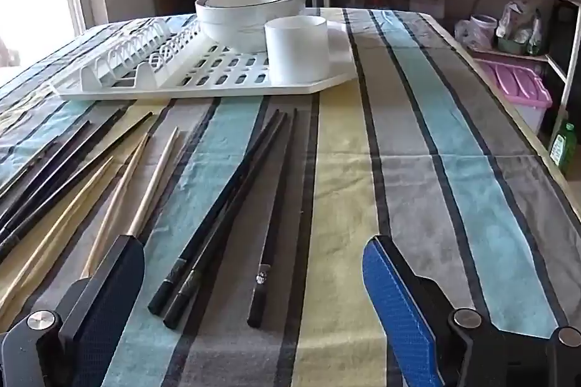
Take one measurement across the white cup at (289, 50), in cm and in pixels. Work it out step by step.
Real size ≈ 6.5 cm
Opposite edges: (267, 52), (328, 47)
Apparent size = √((328 − 267)² + (52 − 47)²) = 61 px
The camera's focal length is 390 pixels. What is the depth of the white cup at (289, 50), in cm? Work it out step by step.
Distance from the camera = focal length × real size / apparent size = 390 × 6.5 / 61 = 41.6 cm
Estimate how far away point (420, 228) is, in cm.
22.9
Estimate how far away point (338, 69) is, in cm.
41.5
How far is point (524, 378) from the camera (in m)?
0.055
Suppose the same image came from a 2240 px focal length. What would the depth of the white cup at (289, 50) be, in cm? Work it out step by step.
Distance from the camera = focal length × real size / apparent size = 2240 × 6.5 / 61 = 238.7 cm
